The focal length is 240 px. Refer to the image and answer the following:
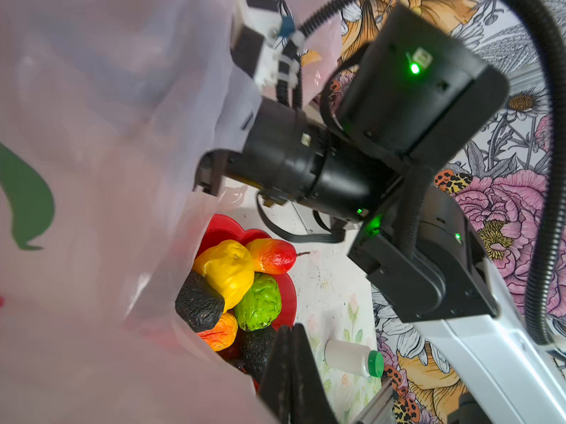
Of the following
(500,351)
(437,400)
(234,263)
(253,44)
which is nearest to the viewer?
(253,44)

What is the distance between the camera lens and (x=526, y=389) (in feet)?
0.548

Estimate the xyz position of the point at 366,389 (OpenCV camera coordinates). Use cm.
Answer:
(21.5, 42.5, 61.4)

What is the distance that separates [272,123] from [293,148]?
0.054 ft

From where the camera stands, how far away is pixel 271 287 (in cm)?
33.2

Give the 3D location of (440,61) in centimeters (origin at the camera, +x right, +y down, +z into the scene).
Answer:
(6.5, -5.8, 9.3)

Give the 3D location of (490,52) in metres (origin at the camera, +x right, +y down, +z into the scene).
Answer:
(0.487, -0.350, 0.526)

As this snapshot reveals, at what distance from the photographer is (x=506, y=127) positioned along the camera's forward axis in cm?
60.4

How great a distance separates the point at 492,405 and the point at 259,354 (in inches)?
9.32

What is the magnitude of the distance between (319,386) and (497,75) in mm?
126

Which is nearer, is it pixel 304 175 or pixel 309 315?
pixel 304 175

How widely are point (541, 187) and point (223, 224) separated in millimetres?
744

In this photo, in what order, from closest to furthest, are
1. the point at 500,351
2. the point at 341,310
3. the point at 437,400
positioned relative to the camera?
the point at 500,351 → the point at 341,310 → the point at 437,400

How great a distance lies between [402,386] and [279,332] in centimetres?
84.8

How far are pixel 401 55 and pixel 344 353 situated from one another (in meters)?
0.512

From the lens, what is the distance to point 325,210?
6.20 inches

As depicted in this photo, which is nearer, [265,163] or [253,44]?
[253,44]

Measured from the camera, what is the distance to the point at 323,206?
0.502 feet

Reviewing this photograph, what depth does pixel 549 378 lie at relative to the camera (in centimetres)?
16.5

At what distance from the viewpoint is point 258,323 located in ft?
1.031

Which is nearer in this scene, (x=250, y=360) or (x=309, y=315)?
(x=250, y=360)

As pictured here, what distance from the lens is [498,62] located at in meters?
0.552

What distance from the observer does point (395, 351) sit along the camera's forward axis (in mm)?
732
